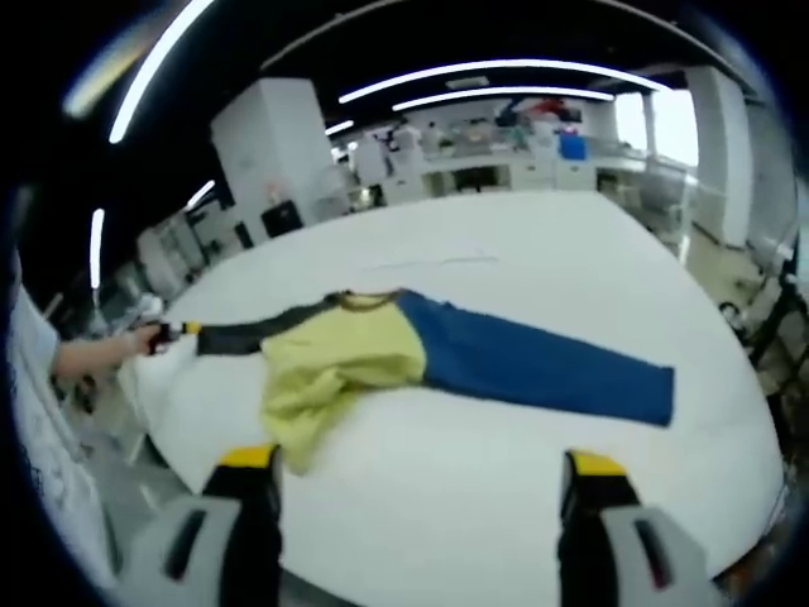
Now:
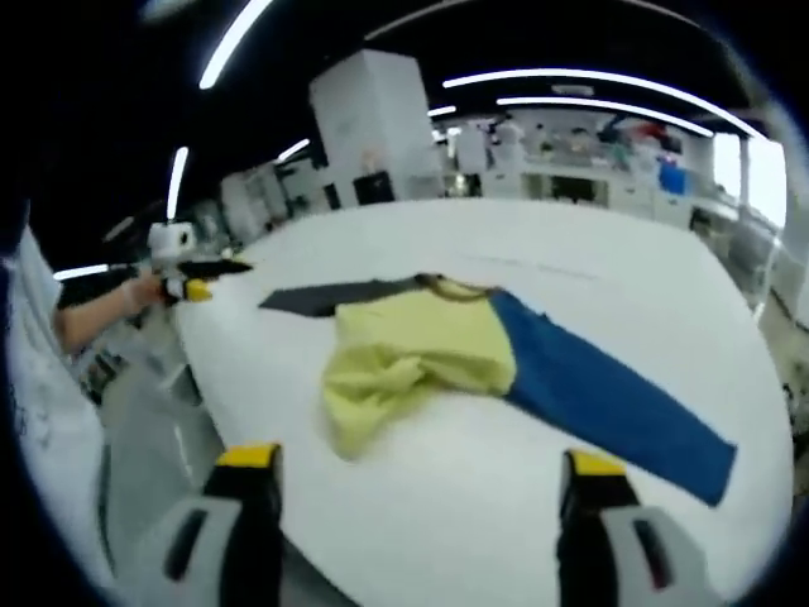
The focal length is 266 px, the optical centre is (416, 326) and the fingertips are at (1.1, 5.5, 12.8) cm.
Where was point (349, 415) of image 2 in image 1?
[289, 434]
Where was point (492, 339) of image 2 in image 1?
[402, 336]
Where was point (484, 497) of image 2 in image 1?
[427, 476]
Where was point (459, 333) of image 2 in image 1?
[371, 338]
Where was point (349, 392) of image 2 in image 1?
[286, 414]
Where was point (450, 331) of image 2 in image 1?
[364, 339]
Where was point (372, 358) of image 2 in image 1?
[297, 379]
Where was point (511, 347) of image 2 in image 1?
[420, 339]
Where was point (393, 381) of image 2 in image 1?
[318, 394]
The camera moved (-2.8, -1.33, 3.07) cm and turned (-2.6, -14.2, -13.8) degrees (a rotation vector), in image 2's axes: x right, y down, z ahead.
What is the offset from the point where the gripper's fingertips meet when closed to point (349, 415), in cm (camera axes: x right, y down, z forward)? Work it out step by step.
Same point in image 1: (289, 434)
Lens distortion: too large to triangulate
Depth ≈ 23.7 cm
Right of the camera ≈ -6.3 cm
Down from the camera ≈ 8.4 cm
From the fingertips = (right, down, depth) - fingertips = (-6.3, 8.4, 23.7) - (1.1, 5.5, 12.8) = (-7.4, 2.9, 10.9) cm
Between the fingers? no
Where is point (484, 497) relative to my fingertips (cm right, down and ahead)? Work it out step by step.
Same point in image 1: (427, 476)
Lens distortion: too large to triangulate
Depth ≈ 19.1 cm
Right of the camera ≈ 6.0 cm
Down from the camera ≈ 14.8 cm
From the fingertips = (right, down, depth) - fingertips = (6.0, 14.8, 19.1) - (1.1, 5.5, 12.8) = (4.9, 9.3, 6.3) cm
Between the fingers? no
